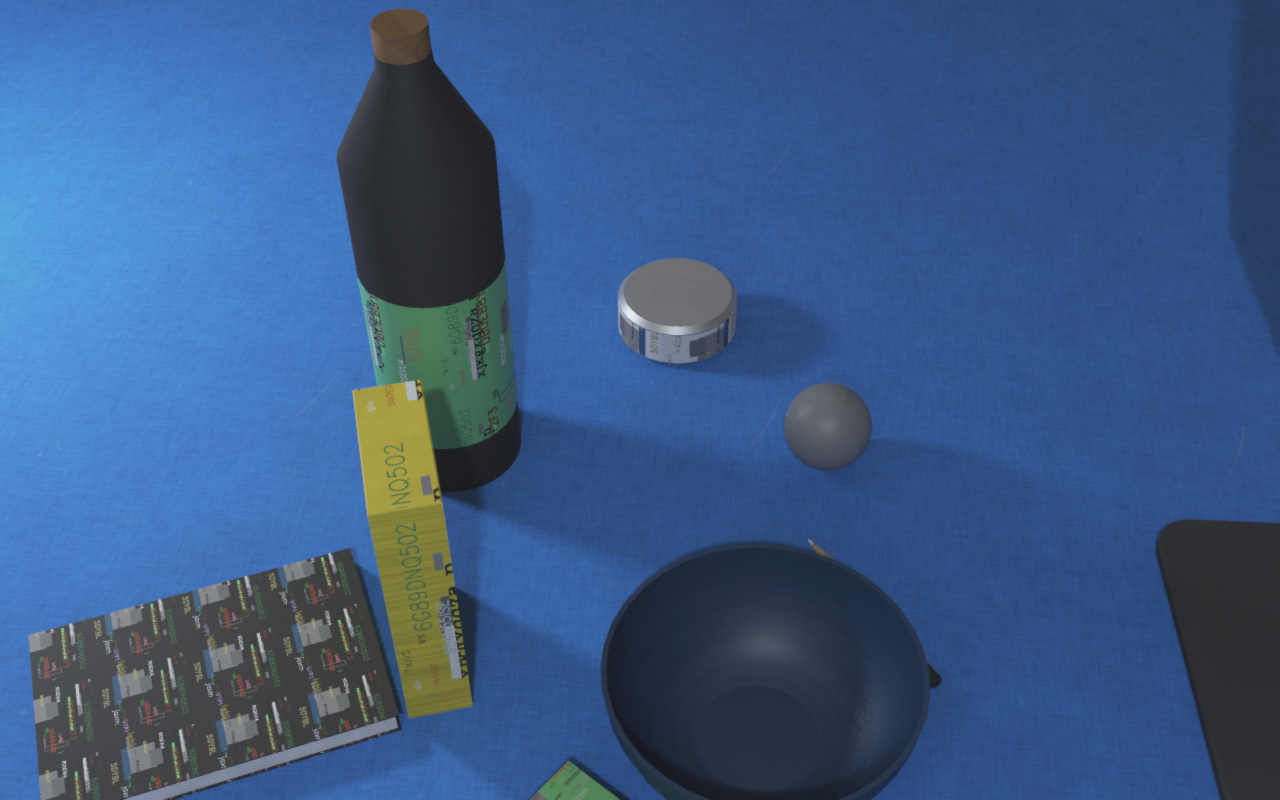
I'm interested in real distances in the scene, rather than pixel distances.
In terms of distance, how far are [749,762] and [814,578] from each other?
10.8cm

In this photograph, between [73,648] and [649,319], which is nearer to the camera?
[73,648]

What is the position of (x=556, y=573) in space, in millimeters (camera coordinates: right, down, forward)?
(-51, 106, 873)

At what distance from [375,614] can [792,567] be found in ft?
0.822

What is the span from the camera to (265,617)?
83.1 cm

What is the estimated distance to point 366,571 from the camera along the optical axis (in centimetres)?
87.5

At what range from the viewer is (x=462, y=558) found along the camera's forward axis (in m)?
0.882

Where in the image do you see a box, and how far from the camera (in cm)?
[412, 546], 70.1 cm

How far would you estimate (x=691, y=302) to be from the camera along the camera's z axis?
1.005 m

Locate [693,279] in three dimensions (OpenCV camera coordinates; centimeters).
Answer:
(3.8, -8.7, 102.4)

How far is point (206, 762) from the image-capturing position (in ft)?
2.498

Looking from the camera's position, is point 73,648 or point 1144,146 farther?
point 1144,146

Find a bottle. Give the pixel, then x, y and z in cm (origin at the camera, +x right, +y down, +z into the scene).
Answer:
(432, 251), at (-11.5, -8.2, 78.8)

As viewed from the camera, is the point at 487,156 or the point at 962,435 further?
the point at 962,435

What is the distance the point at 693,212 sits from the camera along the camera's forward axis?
114.1 cm

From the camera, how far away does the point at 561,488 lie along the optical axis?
924 mm

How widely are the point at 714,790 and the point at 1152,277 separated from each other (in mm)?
561

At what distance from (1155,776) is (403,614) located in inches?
16.22

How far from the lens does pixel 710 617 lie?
814 mm
